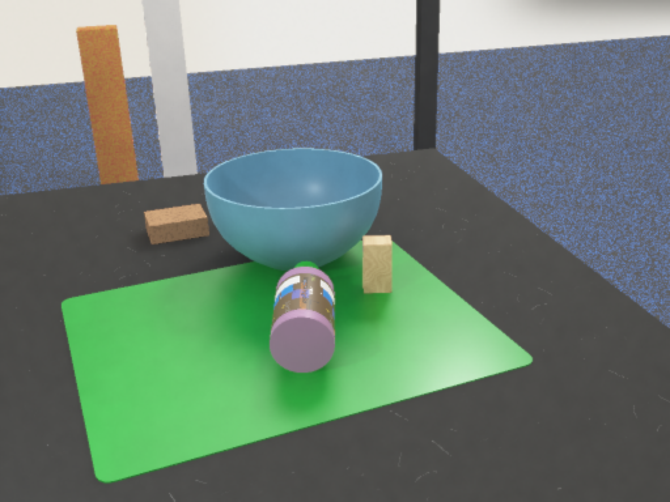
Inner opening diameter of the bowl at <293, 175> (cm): 21.1 cm
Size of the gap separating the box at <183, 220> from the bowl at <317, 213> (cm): 5.0 cm
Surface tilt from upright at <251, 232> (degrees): 11 degrees
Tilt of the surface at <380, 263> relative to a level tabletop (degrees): 90 degrees
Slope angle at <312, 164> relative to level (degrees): 85 degrees
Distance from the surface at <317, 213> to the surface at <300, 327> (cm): 17.2 cm
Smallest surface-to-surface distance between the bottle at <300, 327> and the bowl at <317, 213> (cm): 1.8 cm
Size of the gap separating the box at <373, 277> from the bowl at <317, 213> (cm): 1.4 cm
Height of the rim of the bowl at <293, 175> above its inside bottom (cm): 10.1 cm
